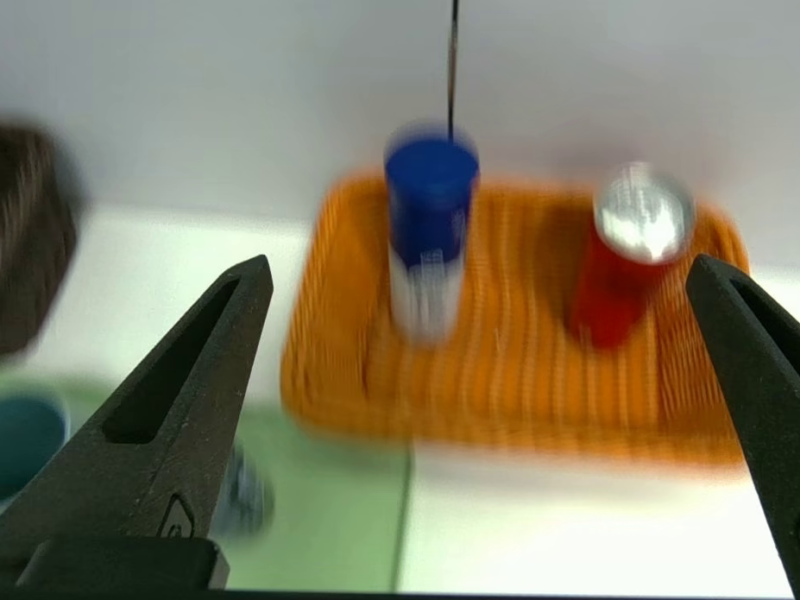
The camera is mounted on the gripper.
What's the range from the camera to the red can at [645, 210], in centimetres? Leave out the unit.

31.0

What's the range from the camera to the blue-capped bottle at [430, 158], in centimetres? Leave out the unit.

29.3

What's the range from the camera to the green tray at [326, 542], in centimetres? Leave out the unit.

37.3

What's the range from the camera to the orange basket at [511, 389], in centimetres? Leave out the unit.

41.8

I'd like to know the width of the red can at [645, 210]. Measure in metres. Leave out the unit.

0.050

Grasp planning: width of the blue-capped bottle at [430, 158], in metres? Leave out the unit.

0.045

